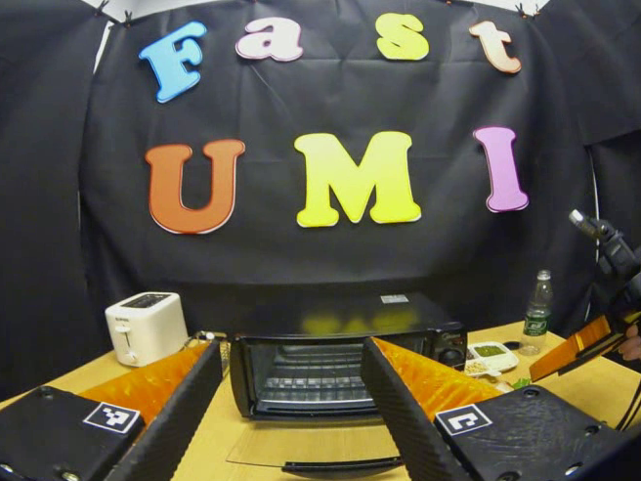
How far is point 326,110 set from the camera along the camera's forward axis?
2.649 feet

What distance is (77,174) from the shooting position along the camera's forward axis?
2.342 feet

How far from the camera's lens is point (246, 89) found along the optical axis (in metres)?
0.795

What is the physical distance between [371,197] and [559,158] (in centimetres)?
63.5

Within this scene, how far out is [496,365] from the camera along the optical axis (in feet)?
1.651

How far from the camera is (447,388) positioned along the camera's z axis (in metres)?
0.097

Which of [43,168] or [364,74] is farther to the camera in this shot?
[364,74]

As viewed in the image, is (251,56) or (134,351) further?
(251,56)

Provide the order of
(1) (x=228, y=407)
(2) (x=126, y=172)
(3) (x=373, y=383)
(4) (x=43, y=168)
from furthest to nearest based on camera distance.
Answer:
1. (2) (x=126, y=172)
2. (4) (x=43, y=168)
3. (1) (x=228, y=407)
4. (3) (x=373, y=383)

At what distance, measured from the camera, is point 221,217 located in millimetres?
799

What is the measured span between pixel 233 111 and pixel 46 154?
582mm

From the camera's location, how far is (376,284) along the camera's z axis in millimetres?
794

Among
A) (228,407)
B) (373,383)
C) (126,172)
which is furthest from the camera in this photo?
(126,172)

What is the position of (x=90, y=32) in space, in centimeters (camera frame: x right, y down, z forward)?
(-79.8, -80.2, 61.7)

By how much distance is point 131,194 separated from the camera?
778 mm

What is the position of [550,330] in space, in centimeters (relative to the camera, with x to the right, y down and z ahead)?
(73.0, 34.6, 75.1)

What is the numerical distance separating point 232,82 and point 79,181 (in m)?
0.594

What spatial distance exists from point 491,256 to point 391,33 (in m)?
0.859

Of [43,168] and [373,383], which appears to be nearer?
[373,383]

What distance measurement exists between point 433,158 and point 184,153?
0.706 metres

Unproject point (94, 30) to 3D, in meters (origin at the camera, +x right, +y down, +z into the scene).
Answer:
(-0.794, -0.821, 0.628)

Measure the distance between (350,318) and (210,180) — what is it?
57.9 cm

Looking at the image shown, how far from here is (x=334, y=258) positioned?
0.798 metres
